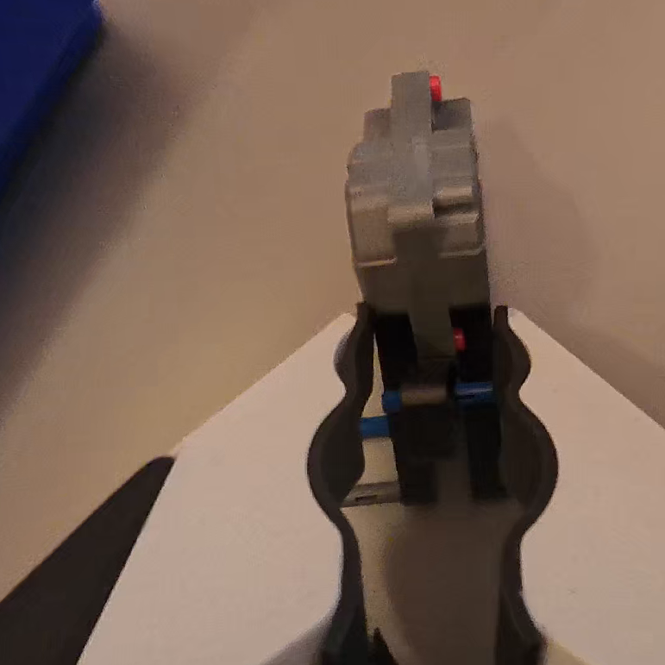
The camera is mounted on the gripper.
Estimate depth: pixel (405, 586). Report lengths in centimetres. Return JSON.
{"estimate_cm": 15.8}
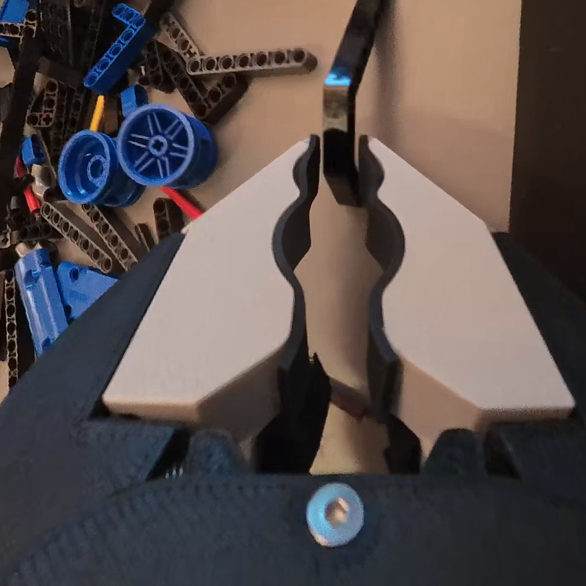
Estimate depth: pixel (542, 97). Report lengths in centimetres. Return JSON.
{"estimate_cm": 10.9}
